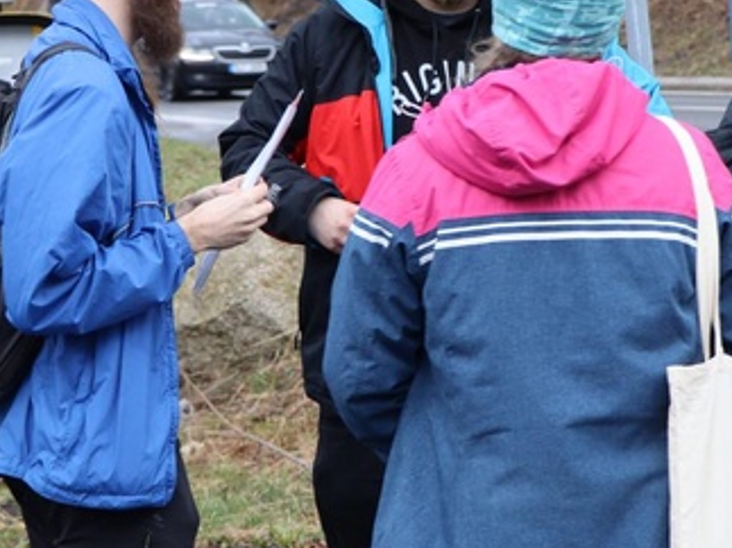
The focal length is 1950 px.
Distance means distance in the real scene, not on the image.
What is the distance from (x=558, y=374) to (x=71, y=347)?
850 millimetres

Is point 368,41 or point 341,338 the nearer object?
point 341,338

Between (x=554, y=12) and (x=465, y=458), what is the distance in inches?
26.2

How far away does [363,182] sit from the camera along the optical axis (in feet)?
12.5

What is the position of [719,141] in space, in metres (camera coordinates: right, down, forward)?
(0.67, -0.25, 3.68)

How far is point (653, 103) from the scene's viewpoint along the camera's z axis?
302 cm

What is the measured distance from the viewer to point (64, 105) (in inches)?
121

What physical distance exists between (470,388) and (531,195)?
29cm

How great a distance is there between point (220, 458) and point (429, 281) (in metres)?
4.22

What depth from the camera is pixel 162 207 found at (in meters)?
3.26

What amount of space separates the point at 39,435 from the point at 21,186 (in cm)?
40

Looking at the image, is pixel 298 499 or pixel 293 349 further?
pixel 293 349

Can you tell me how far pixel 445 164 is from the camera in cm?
276

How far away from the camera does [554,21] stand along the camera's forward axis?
2.86m

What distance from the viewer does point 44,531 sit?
327cm

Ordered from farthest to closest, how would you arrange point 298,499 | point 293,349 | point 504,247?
point 293,349, point 298,499, point 504,247

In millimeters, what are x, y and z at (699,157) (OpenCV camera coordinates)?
(486, -170, 2820)

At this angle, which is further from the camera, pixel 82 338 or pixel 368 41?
pixel 368 41

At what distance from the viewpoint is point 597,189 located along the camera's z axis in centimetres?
272

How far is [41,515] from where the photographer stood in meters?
3.25

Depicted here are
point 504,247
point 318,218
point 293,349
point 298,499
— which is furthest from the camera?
point 293,349

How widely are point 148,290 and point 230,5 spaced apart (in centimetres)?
2671

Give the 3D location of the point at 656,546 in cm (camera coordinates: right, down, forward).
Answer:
(41, 39, 276)
